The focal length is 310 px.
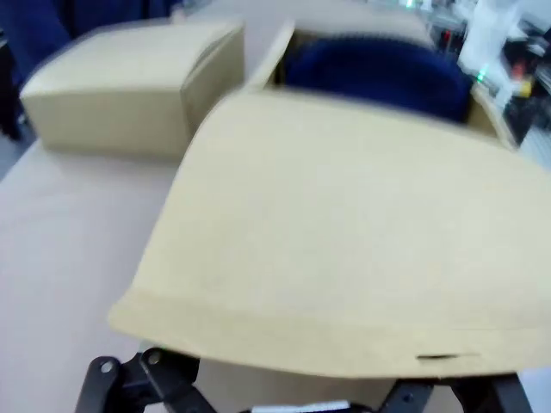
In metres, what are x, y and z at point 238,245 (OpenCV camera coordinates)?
(-0.017, 0.017, 0.148)

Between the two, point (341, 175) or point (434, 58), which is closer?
point (341, 175)

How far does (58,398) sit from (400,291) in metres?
0.241

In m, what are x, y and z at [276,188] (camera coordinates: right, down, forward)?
(0.001, -0.012, 0.170)

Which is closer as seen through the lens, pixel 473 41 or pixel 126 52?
pixel 126 52

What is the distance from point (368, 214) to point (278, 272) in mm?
58

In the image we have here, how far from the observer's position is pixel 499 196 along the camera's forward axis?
165 mm

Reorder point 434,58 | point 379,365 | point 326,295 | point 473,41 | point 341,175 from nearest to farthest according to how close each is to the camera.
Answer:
point 379,365 → point 326,295 → point 341,175 → point 434,58 → point 473,41

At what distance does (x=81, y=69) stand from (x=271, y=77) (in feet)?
0.721

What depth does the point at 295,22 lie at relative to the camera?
0.594m

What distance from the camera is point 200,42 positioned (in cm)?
30.2

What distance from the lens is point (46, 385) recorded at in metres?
0.163

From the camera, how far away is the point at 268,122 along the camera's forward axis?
0.207m

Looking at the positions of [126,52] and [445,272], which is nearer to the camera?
[445,272]

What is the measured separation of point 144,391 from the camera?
0.085m

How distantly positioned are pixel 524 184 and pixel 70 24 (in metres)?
0.739

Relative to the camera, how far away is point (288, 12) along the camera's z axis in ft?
2.133

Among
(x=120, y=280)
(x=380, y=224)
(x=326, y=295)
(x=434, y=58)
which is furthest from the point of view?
(x=434, y=58)

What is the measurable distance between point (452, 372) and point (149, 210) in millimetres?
265

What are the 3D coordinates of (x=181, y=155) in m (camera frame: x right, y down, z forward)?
(-0.096, -0.057, 0.305)

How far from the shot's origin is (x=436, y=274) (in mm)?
134

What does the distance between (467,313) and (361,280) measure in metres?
0.055

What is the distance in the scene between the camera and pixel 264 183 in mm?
173
